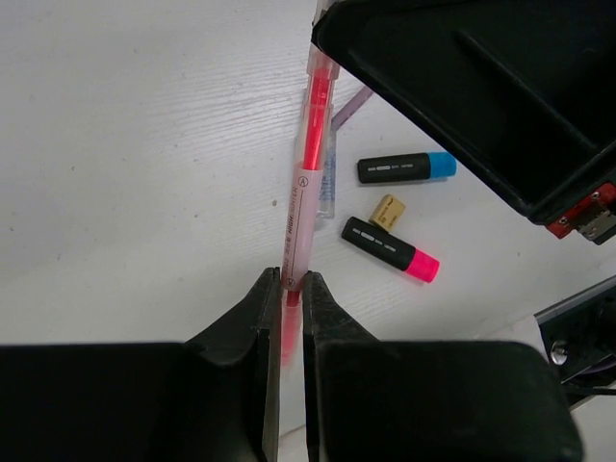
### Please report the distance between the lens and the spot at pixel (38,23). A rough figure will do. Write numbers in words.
twenty-nine centimetres

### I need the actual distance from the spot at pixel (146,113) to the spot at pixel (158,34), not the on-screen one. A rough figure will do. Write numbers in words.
seven centimetres

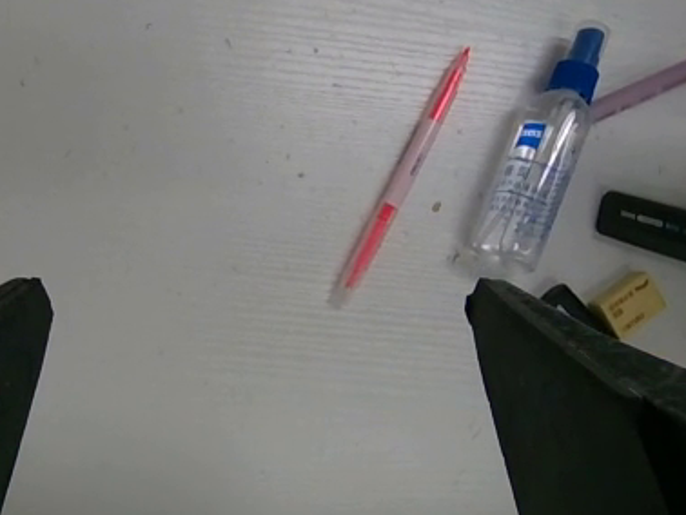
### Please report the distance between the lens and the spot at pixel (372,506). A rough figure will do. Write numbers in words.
thirty-five centimetres

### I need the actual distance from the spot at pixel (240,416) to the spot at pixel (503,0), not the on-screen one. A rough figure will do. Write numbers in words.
twenty-five centimetres

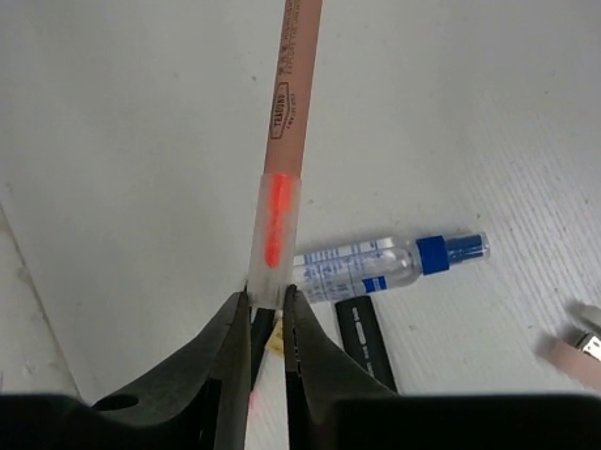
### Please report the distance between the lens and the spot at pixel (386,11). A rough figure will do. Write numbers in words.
thirty-four centimetres

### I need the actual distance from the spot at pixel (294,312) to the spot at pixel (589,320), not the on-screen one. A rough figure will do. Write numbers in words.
twenty-four centimetres

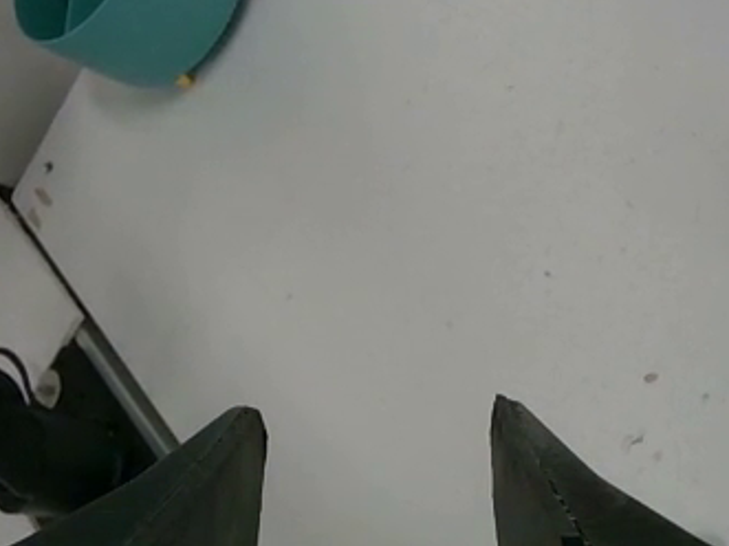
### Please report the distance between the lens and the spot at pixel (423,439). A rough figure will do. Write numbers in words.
forty-two centimetres

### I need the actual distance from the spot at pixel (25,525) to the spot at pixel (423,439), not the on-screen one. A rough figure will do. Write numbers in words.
thirty-four centimetres

